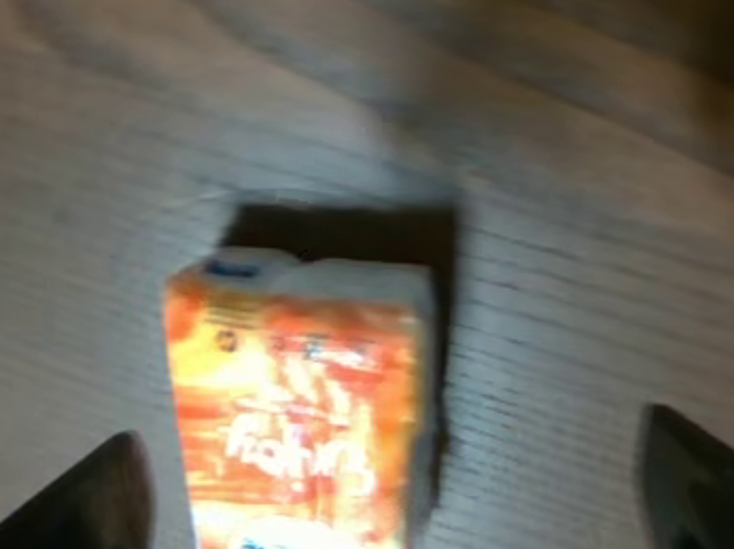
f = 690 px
<question>From the wrist camera view, how far is the orange packet from the fingertips?
(1) 0.027 meters (2) 0.039 meters (3) 0.019 meters</question>
<answer>2</answer>
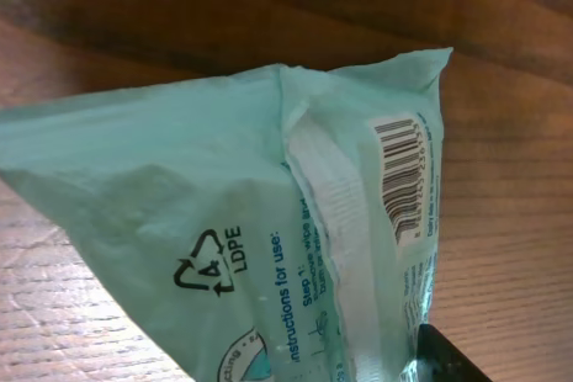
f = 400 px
<question>From the wrist camera view, how far is the packet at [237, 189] from the fingertips?
(1) 0.077 meters (2) 0.052 meters</question>
<answer>2</answer>
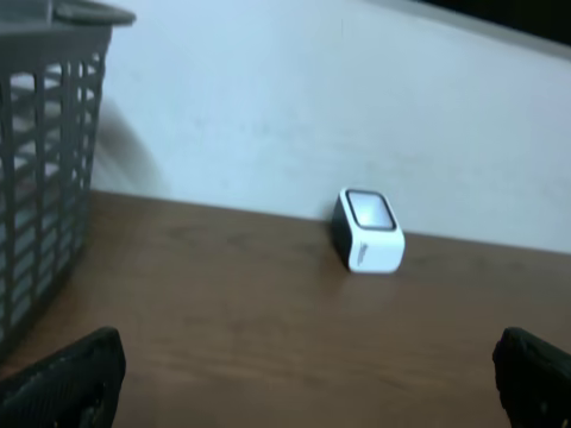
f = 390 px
<question>From the wrist camera view, how far is the basket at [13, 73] from the fingertips?
(1) 0.422 meters (2) 0.070 meters (3) 0.232 meters (4) 0.128 meters</question>
<answer>3</answer>
